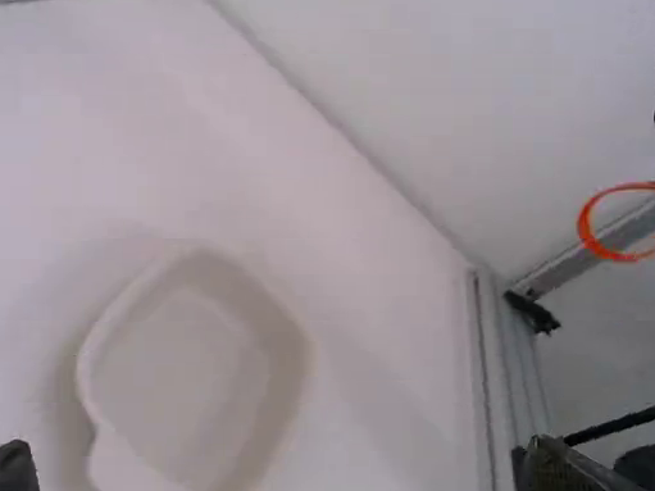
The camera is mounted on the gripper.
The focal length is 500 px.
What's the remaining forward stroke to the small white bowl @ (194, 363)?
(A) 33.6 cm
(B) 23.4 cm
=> B
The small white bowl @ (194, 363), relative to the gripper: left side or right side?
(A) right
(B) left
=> B
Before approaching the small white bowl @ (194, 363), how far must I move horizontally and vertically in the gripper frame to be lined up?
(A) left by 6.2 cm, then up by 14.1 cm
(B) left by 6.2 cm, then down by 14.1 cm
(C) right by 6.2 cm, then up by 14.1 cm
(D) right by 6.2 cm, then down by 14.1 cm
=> B
